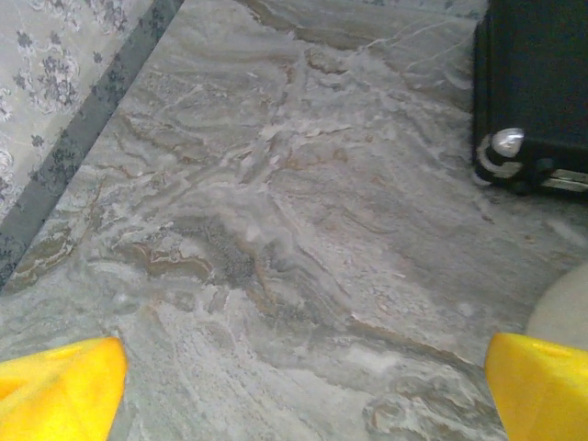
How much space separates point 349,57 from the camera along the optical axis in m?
0.390

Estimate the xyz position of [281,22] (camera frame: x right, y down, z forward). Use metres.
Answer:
(-0.020, -0.232, 0.417)

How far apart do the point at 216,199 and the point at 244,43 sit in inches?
7.90

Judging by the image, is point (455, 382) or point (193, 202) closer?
point (455, 382)

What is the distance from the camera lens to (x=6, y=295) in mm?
288

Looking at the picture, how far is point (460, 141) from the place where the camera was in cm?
33.7

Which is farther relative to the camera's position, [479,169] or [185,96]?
[185,96]

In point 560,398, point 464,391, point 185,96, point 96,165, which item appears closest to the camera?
point 560,398

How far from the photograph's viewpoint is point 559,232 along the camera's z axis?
295 millimetres

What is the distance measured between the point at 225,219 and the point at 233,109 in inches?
4.81

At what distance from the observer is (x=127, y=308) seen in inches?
11.01

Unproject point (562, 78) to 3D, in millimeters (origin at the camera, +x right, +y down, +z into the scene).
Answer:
(212, -114, 285)

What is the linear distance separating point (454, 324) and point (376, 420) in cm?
8.9

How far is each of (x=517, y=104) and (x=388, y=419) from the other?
0.823ft

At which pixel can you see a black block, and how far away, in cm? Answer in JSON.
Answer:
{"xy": [537, 83], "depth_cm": 28.4}

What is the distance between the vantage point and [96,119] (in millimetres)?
409

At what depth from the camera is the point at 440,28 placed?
1.333ft

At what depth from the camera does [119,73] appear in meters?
0.427
